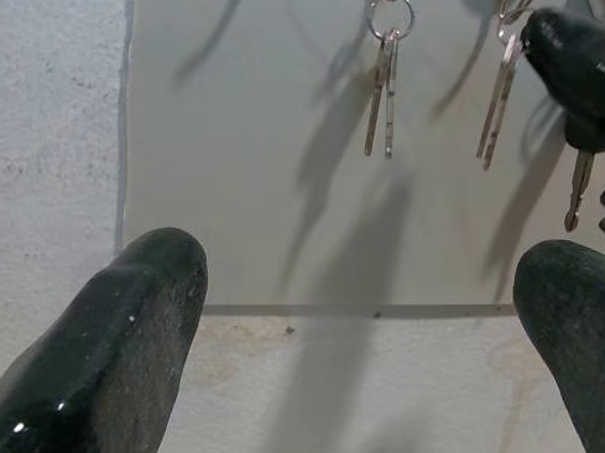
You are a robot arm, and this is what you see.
The depth at the spot at (76, 209) is 236 millimeters.
The spot at (123, 107) lies at roughly 224 millimeters from the camera.
From the lens, the spot at (596, 348) is about 74 millimeters away.
In this photo, of the spot at (133, 353) and the spot at (417, 234), the one closer to the camera is the spot at (133, 353).
From the look of it, the spot at (424, 222) is 277 millimeters from the camera.
The distance from the camera to the spot at (308, 405) is 308 millimeters.
